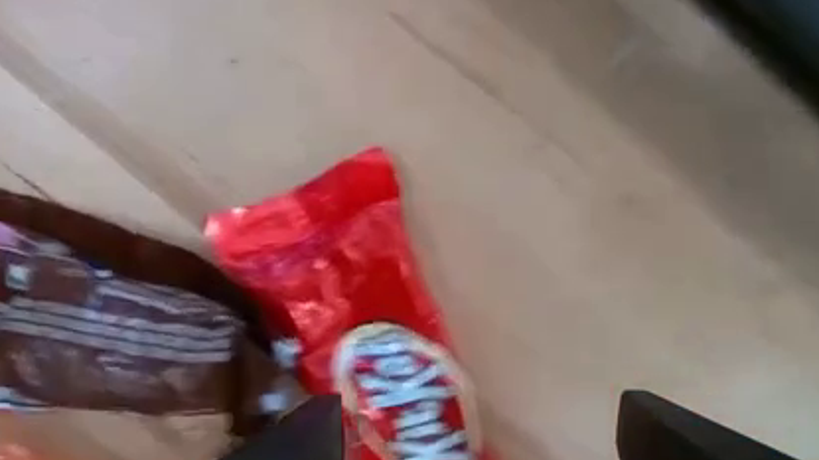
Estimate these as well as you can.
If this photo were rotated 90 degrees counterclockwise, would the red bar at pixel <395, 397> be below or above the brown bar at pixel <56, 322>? Above
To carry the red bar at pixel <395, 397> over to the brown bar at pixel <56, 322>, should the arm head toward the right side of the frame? No
